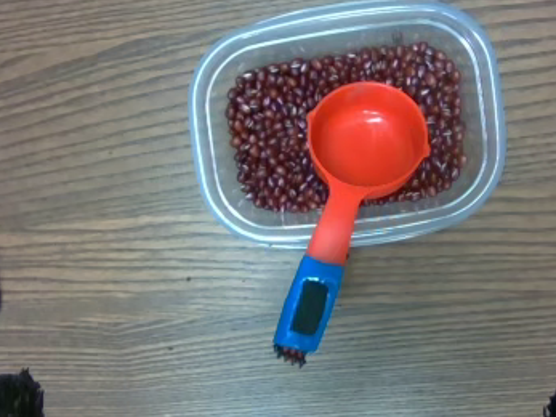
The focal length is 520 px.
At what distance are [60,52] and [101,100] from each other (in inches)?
1.75

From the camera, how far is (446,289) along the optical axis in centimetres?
33.4

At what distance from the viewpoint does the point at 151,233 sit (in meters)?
0.362

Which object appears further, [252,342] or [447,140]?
[252,342]

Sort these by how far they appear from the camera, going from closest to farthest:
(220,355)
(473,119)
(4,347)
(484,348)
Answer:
1. (473,119)
2. (484,348)
3. (220,355)
4. (4,347)

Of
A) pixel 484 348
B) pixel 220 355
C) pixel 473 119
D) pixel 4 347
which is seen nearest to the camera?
pixel 473 119

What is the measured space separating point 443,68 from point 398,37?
1.25 inches

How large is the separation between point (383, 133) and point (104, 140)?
19.4cm

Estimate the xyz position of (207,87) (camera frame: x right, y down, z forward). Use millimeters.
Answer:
(-37, -64, 276)

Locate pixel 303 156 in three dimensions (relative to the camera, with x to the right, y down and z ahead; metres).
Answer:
(0.016, -0.031, 0.309)

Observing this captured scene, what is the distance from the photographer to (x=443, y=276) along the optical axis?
334 mm

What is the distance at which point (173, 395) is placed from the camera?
0.367 meters

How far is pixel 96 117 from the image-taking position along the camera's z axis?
362 mm

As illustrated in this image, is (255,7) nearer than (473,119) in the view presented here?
No

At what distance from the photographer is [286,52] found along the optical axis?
0.940ft

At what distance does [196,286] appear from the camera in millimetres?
359

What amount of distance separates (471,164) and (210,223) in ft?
0.566

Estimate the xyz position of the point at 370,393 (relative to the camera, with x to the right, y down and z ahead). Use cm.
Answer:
(6.3, 12.4, 34.6)

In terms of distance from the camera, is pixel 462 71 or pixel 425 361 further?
pixel 425 361

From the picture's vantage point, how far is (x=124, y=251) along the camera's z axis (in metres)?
0.365

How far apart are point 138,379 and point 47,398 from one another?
7.2cm

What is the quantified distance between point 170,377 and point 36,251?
131 millimetres

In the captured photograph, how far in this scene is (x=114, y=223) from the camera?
0.365 meters
